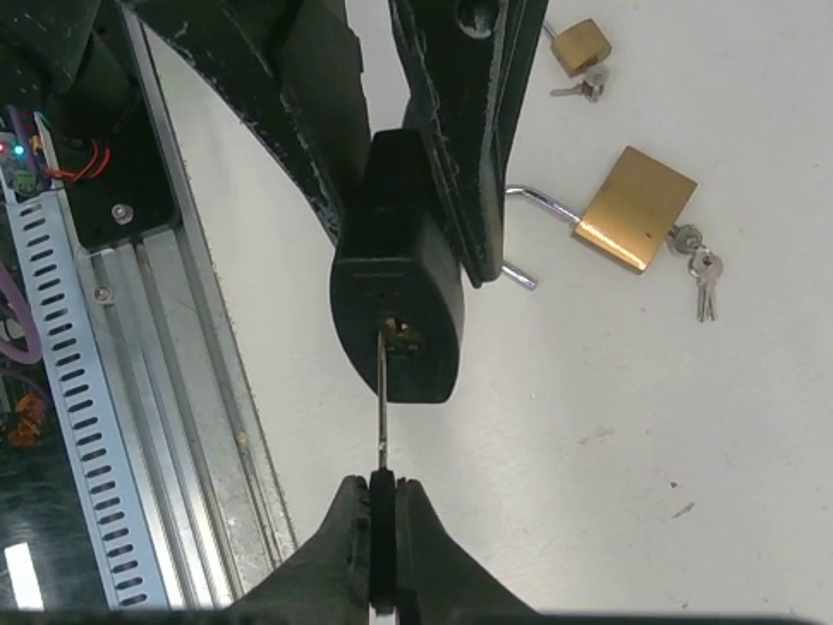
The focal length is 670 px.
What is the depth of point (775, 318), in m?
0.414
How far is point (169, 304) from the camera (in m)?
0.444
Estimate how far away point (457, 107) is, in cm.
13.4
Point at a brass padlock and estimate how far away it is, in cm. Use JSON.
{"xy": [643, 196], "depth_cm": 41.1}
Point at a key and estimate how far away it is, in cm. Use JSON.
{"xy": [705, 265], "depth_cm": 41.7}
